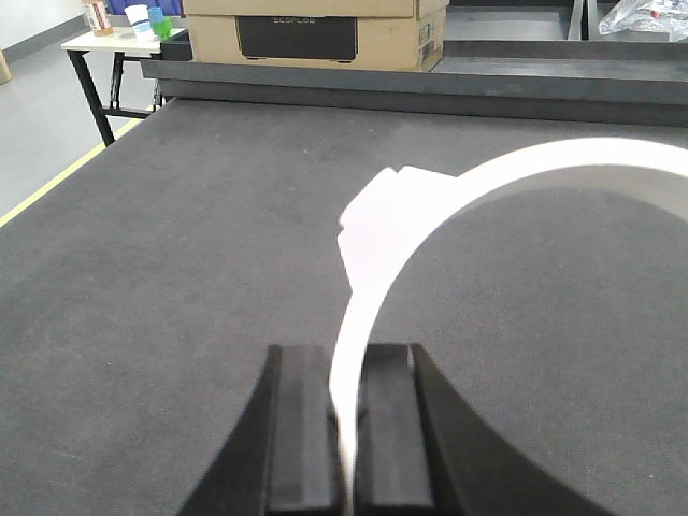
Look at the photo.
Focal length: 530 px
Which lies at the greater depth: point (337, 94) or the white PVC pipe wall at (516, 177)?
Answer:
Point (337, 94)
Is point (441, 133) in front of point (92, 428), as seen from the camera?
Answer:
No
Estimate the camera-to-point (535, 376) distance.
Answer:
0.516 m
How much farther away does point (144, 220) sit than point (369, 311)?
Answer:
0.713 m
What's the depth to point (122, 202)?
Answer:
0.868 m
